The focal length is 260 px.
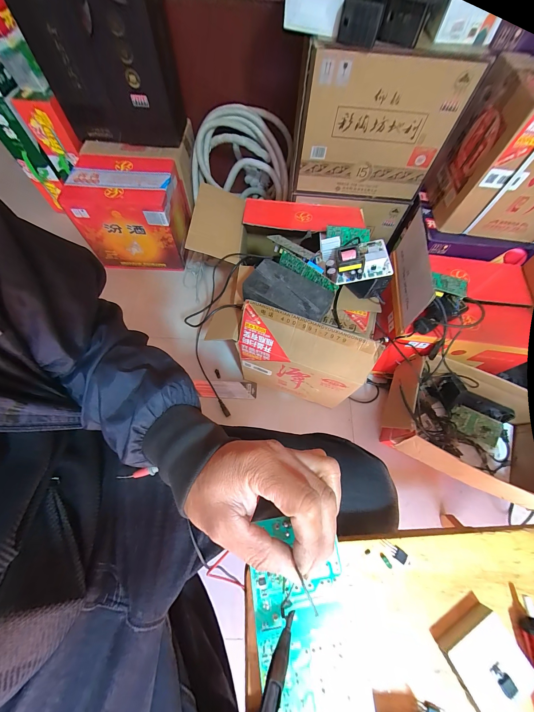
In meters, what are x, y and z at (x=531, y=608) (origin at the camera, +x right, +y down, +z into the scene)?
(0.223, 0.212, 0.218)

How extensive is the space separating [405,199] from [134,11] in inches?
34.21

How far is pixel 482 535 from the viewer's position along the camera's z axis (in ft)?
0.821

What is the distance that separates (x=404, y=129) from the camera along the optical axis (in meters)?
0.658

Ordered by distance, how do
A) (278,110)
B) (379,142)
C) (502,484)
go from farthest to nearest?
1. (278,110)
2. (379,142)
3. (502,484)

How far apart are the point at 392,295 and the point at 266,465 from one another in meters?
0.692

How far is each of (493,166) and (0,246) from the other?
34.02 inches

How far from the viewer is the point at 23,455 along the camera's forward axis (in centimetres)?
23.4

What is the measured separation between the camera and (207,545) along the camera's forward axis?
31.8 centimetres

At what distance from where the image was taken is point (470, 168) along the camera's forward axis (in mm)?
642

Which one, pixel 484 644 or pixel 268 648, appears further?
pixel 484 644

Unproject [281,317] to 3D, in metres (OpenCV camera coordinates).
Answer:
(0.030, -0.083, 0.561)

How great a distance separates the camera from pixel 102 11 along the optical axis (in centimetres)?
61.1

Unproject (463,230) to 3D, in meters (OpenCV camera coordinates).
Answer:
(0.548, -0.350, 0.724)

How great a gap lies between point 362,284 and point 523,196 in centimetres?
44.5

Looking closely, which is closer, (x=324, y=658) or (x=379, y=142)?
(x=324, y=658)

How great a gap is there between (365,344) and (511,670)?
42.5 centimetres

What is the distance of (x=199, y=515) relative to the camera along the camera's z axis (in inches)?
7.47

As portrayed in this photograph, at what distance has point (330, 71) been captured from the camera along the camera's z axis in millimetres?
575

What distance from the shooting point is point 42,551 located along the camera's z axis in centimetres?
25.3

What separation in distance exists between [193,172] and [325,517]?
123.3cm

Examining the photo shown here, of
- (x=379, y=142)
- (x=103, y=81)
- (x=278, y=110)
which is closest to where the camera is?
(x=379, y=142)

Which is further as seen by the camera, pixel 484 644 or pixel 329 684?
pixel 484 644
